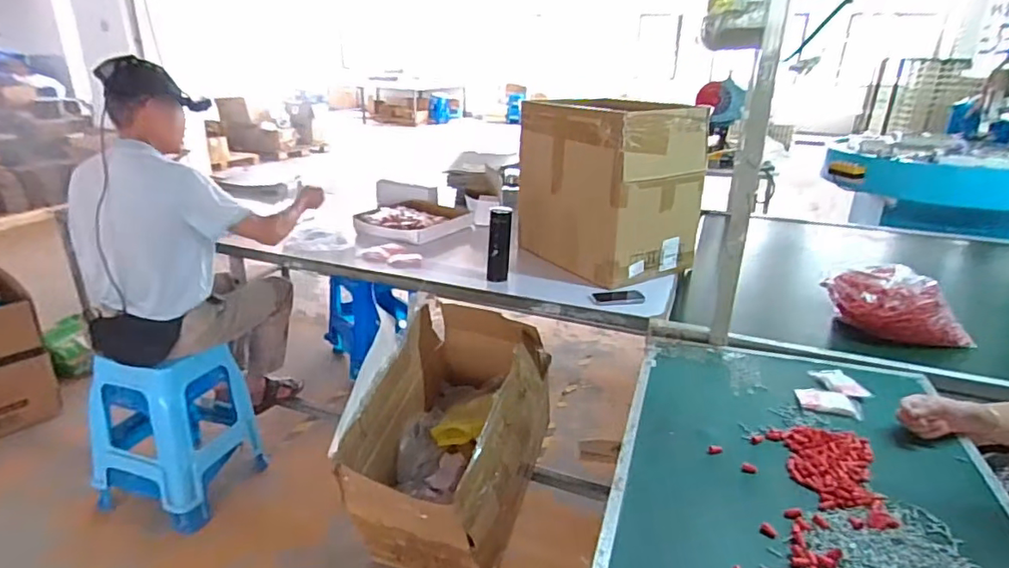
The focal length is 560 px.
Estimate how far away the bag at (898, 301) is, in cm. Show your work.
Edge pixels: (820, 284), (975, 345)
Actual span ≈ 40.7 cm
Span in the image = √((975 - 820)² + (345 - 284)²) = 167 px
Distance = focal length · actual span / span in the image = 560 · 40.7 / 167 = 136.5 cm
